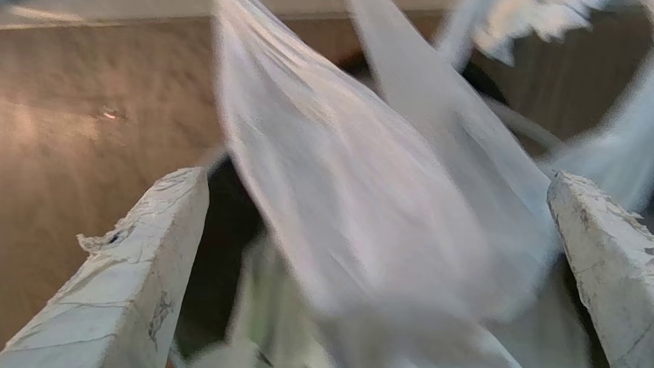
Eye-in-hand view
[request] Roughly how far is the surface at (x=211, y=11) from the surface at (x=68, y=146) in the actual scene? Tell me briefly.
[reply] That's roughly 240 millimetres.
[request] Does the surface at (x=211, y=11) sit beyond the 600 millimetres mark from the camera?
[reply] No
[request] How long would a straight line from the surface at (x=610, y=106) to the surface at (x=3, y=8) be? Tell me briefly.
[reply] That's roughly 657 millimetres.
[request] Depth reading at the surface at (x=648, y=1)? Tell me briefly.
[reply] Depth: 414 millimetres.
